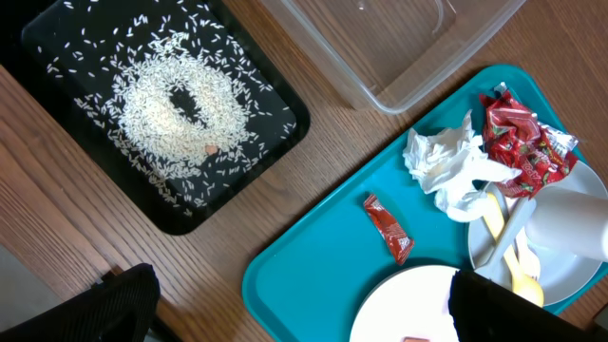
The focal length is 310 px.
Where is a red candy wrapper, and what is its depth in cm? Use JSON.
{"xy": [400, 242], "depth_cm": 34.8}
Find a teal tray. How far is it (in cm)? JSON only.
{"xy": [313, 275], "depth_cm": 35.8}
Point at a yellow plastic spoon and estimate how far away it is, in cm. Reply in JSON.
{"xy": [526, 286], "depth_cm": 36.0}
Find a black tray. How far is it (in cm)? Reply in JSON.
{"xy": [24, 61], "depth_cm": 30.1}
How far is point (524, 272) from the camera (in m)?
0.36
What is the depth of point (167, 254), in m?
0.34
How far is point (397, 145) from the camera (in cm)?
34.2
